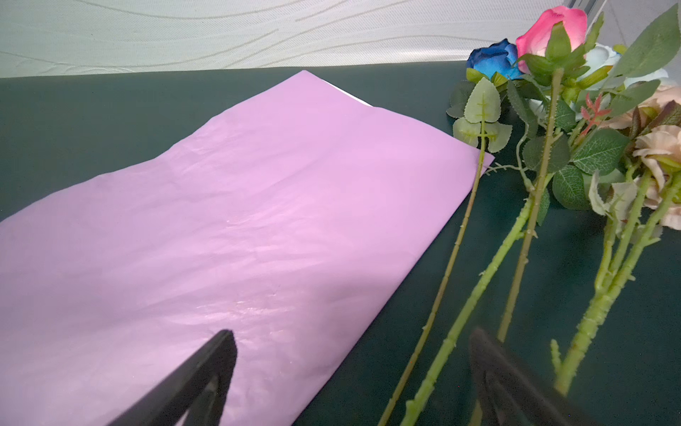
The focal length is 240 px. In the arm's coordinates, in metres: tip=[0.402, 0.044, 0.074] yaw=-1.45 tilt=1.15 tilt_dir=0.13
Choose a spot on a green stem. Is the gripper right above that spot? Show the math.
Green stem: at (415, 405)
Where the gripper would land: (347, 367)
Offset right in the image ~ 0.037 m
Offset up in the image ~ -0.018 m
Image right, in the arm's axes = (cos(yaw), sin(yaw)) = (cos(-1.45), sin(-1.45)) = (0.121, -0.993)
Image up, in the arm's axes = (-sin(yaw), cos(yaw)) = (0.993, 0.121)
Move = offset right * image right + offset up * image up = 0.037 * (0.121, -0.993) + (-0.018) * (0.993, 0.121) = (-0.013, -0.039) m
Goal = tip + move = (0.402, 0.044) + (-0.013, -0.039) = (0.389, 0.005) m
Length of the move = sqrt((-0.013)**2 + (-0.039)**2) = 0.041 m
Lined up (within 0.02 m)? 0.041 >= 0.02, so no
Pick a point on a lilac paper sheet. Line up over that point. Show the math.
Lilac paper sheet: at (266, 234)
Where the gripper would land: (347, 367)
Offset right in the image ~ -0.066 m
Offset up in the image ~ 0.088 m
Image right, in the arm's axes = (cos(yaw), sin(yaw)) = (cos(-1.45), sin(-1.45)) = (0.121, -0.993)
Image up, in the arm's axes = (-sin(yaw), cos(yaw)) = (0.993, 0.121)
Move = offset right * image right + offset up * image up = -0.066 * (0.121, -0.993) + 0.088 * (0.993, 0.121) = (0.079, 0.076) m
Goal = tip + move = (0.402, 0.044) + (0.079, 0.076) = (0.481, 0.120) m
Length of the move = sqrt(0.079**2 + 0.076**2) = 0.110 m
Lined up already (within 0.02 m)? 0.110 >= 0.02, so no
